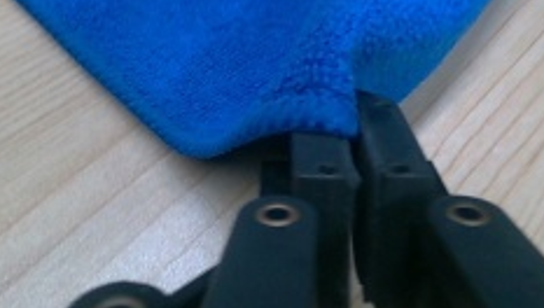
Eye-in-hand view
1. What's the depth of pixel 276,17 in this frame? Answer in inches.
5.5 in.
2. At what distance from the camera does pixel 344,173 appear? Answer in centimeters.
8.0 cm.
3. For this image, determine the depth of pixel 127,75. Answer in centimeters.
13.0 cm.
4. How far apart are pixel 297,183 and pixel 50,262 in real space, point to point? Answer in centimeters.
6.3 cm.
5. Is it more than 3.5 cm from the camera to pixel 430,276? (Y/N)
Y.
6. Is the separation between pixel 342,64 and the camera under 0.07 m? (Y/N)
N.
